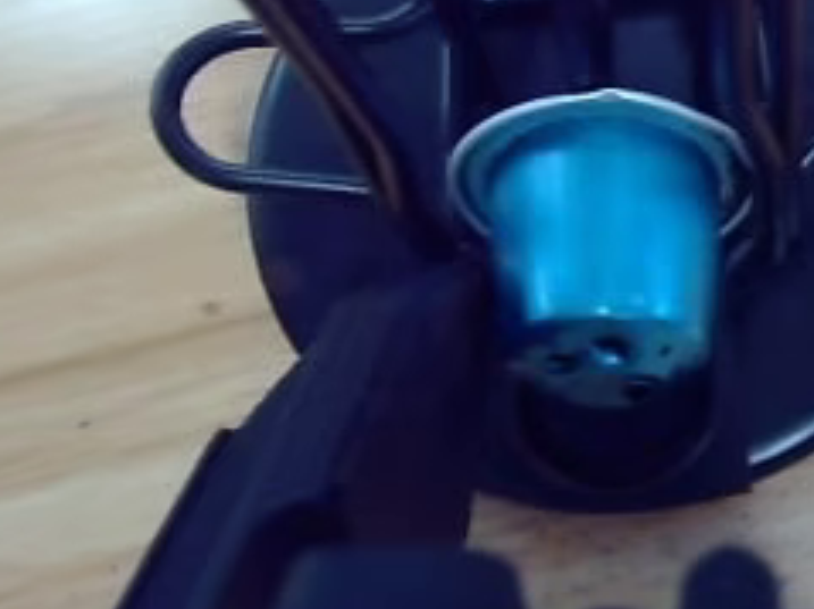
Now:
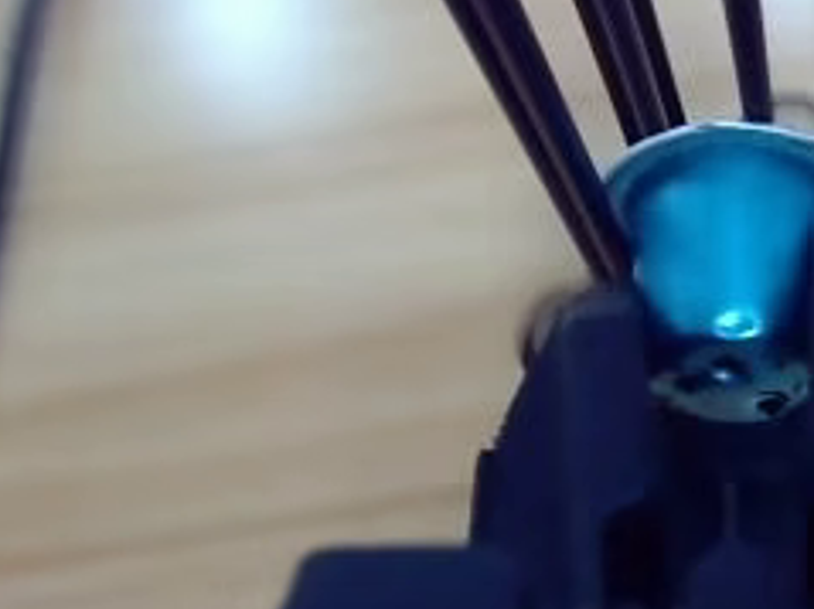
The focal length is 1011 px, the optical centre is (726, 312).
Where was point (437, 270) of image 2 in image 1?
[79, 43]
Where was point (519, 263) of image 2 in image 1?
[200, 21]
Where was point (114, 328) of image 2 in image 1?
out of view
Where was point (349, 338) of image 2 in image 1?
out of view
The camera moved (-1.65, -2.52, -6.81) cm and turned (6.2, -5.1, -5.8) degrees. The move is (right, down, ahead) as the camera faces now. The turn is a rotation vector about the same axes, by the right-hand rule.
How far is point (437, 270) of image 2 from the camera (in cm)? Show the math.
Same point in image 1: (79, 43)
Lens distortion: small
Corrected for the turn = (79, 43) rotated by (-6.2, 5.1, 5.8) degrees = (235, 113)
Shift in x = 235 - 437 = -202 px
Pixels from centre = 235 - 726 = -491 px
Depth = (focal length * move right - pixels from centre * move ahead) / shift = (1011 * (-1.65) - (-491) * (-6.81)) / (-202) = (-1668.15 - 3343.71) / (-202) = -5011.86 / (-202) = 24.8 cm
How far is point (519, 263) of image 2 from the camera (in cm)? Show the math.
Same point in image 1: (200, 21)
Lens distortion: small
Corrected for the turn = (200, 21) rotated by (-6.2, 5.1, 5.8) degrees = (346, 102)
Shift in x = 346 - 519 = -173 px
Pixels from centre = 346 - 726 = -380 px
Depth = (focal length * move right - pixels from centre * move ahead) / shift = (1011 * (-1.65) - (-380) * (-6.81)) / (-173) = (-1668.15 - 2587.8) / (-173) = -4255.95 / (-173) = 24.6 cm
